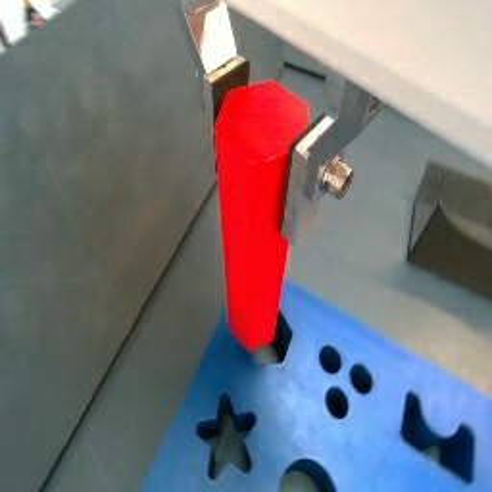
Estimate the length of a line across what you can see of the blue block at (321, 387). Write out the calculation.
Physical span ≈ 22.4 cm
Edges: (191, 387), (469, 387)
Span in pixels = 469 - 191 = 278 px
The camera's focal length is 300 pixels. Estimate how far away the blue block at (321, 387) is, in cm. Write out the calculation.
Distance = focal length * physical span / span in pixels = 300 * 22.4 / 278 = 24.2 cm
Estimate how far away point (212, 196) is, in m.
0.403
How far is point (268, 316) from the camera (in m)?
0.204
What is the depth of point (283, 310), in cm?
27.2
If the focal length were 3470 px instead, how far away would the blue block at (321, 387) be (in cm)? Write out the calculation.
Distance = focal length * physical span / span in pixels = 3470 * 22.4 / 278 = 279.6 cm
